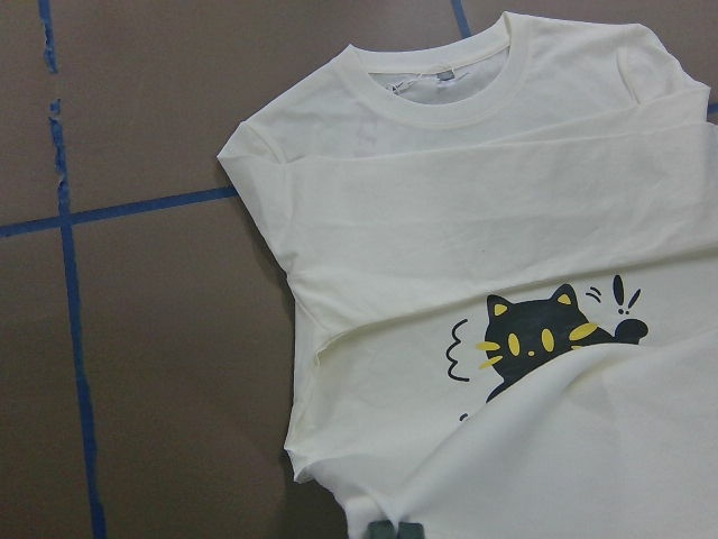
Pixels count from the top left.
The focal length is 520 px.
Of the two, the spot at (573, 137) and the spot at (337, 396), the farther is the spot at (573, 137).
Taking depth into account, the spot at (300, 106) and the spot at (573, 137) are 26.4 cm apart.
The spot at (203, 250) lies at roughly 45.4 cm from the camera.
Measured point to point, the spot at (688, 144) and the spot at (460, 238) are 25.1 cm apart.
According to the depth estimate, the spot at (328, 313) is 44.3 cm from the camera.
